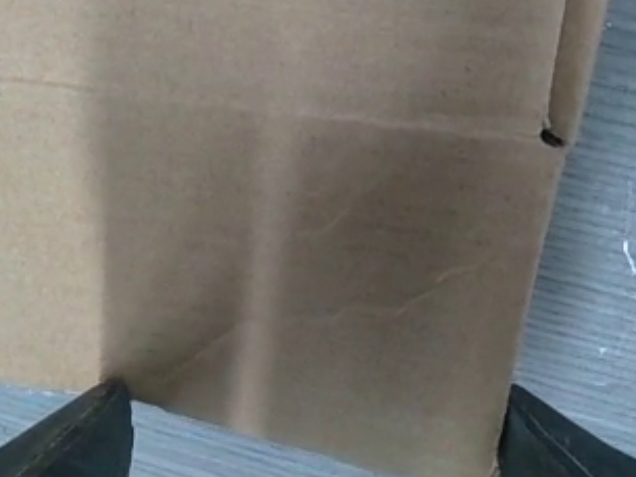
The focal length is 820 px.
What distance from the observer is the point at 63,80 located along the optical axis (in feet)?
0.405

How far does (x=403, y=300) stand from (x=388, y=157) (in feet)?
0.072

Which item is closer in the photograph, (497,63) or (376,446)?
(497,63)

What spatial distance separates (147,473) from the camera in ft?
0.717

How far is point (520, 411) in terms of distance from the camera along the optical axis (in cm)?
12.3

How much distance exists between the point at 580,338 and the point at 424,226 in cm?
8.0

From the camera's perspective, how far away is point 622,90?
0.545 ft

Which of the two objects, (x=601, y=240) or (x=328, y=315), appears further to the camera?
(x=601, y=240)

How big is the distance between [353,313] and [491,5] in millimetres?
48

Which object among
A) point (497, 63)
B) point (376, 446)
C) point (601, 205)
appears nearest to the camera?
point (497, 63)

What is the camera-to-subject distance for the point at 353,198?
4.73 inches

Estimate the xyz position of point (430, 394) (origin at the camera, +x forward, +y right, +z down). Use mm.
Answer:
(128, 18, 25)

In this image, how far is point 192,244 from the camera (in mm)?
127

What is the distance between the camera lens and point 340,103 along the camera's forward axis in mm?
117

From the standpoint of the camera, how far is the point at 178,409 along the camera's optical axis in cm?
13.8

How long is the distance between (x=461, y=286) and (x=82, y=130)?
2.43 inches

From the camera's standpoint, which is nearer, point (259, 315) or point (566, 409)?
point (259, 315)

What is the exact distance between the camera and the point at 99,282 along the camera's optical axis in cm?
13.3

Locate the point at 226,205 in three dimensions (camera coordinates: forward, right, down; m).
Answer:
(0.124, -0.014, -0.005)

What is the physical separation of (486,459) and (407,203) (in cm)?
4.4

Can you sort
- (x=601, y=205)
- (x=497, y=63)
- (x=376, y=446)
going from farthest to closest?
(x=601, y=205), (x=376, y=446), (x=497, y=63)

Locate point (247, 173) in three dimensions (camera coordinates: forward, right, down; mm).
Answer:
(122, -10, -9)

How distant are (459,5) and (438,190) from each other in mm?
25
